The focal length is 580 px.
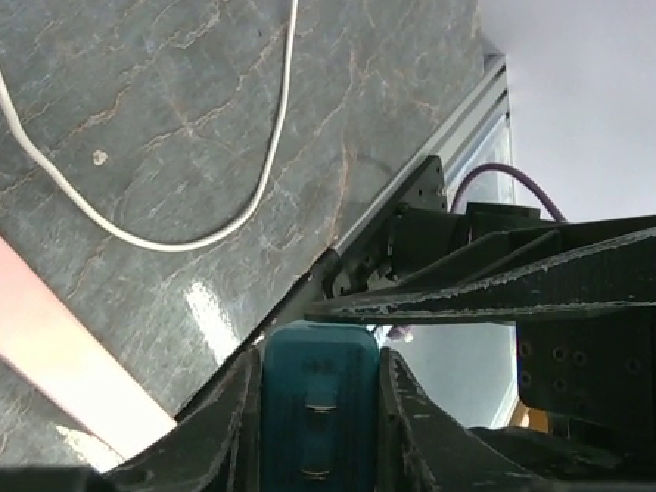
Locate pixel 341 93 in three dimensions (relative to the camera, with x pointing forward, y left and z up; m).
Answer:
(0.424, -0.010, 0.109)

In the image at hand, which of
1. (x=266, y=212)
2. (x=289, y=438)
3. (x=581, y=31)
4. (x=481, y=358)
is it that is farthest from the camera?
(x=481, y=358)

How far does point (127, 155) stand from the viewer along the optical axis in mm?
282

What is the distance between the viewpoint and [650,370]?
15.6cm

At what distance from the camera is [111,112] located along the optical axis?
0.892 ft

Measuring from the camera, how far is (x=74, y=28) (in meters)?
0.252

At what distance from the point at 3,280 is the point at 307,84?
251 mm

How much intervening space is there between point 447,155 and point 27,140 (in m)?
0.442

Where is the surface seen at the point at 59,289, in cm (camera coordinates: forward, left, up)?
(26.2, 12.2, -2.0)

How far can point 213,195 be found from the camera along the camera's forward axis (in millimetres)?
333

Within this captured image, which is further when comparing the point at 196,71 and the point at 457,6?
the point at 457,6

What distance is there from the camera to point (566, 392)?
0.180m

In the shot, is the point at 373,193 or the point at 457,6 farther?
the point at 457,6

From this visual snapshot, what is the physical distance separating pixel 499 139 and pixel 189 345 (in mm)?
509

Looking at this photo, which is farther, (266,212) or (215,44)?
(266,212)

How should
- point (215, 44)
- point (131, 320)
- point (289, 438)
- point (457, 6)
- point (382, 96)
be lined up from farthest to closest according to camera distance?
point (457, 6), point (382, 96), point (215, 44), point (131, 320), point (289, 438)

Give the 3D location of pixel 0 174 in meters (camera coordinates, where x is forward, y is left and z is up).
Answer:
(0.234, 0.132, 0.029)

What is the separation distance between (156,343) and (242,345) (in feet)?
0.233

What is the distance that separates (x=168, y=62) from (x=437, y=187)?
0.326m

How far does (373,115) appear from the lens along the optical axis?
0.466 metres

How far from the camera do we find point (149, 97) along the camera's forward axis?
28.8 centimetres

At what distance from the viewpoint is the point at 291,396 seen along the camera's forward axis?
126 mm

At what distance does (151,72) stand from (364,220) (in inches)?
9.08
